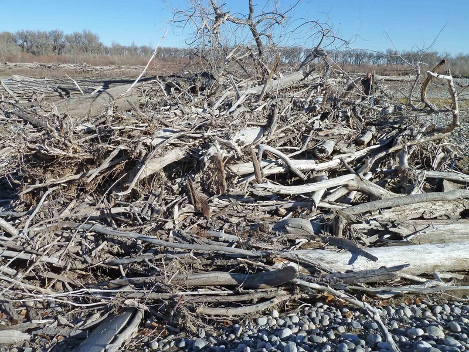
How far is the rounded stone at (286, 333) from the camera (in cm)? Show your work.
Edges: (278, 337), (290, 329)
Physical size: about 12.9 cm
Apparent size = sqrt((290 - 278)^2 + (337 - 329)^2) = 14 px
Focal length: about 340 px
Depth = focal length * physical size / apparent size = 340 * 12.9 / 14 = 313.3 cm
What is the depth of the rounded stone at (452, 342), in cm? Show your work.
Edges: (443, 342), (461, 344)
Physical size: about 15.5 cm
Apparent size = sqrt((461 - 443)^2 + (344 - 342)^2) = 18 px
Depth = focal length * physical size / apparent size = 340 * 15.5 / 18 = 292.8 cm
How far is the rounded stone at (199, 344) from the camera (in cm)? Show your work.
Edges: (192, 344), (206, 344)
Physical size: about 12.7 cm
Apparent size = 206 - 192 = 14 px
Depth = focal length * physical size / apparent size = 340 * 12.7 / 14 = 308.4 cm
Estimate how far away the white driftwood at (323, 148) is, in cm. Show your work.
Edges: (314, 155), (335, 142)
Physical size: about 36.6 cm
Apparent size = sqrt((335 - 314)^2 + (155 - 142)^2) = 25 px
Depth = focal length * physical size / apparent size = 340 * 36.6 / 25 = 497.8 cm
